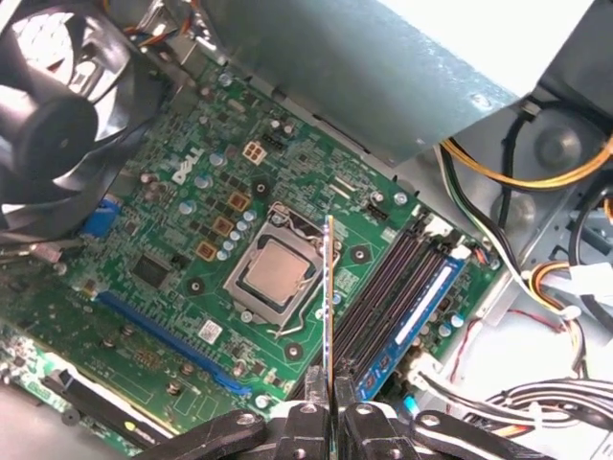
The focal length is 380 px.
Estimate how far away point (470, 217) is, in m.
0.235
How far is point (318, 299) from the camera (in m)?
0.242
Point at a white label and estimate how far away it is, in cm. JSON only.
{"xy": [186, 167], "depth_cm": 23.9}
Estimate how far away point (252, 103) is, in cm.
23.6
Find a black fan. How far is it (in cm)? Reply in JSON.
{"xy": [69, 136], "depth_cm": 14.2}
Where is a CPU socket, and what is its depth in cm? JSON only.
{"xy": [275, 277], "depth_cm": 23.6}
